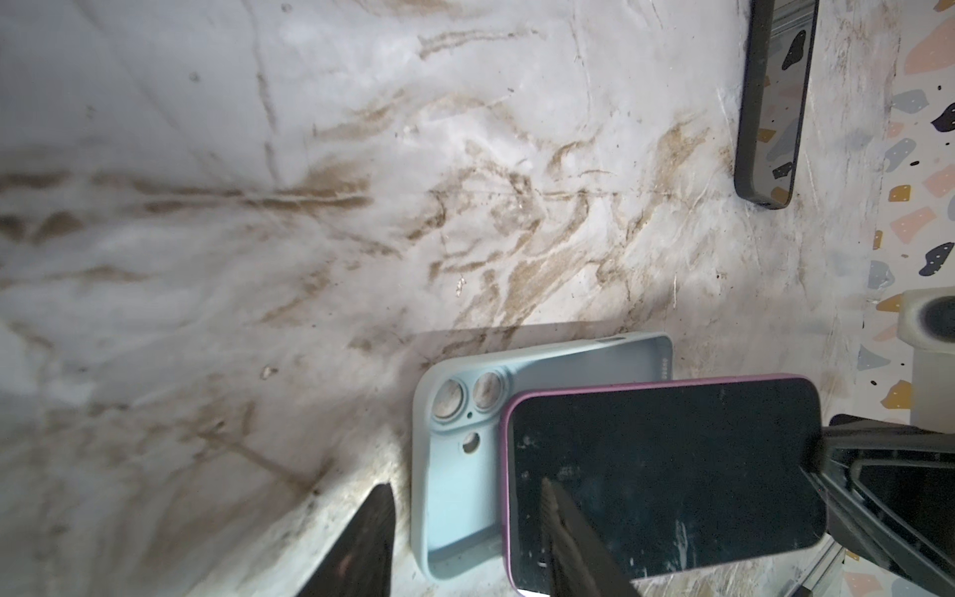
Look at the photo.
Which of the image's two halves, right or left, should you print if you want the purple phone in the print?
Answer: right
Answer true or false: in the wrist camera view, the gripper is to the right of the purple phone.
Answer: false
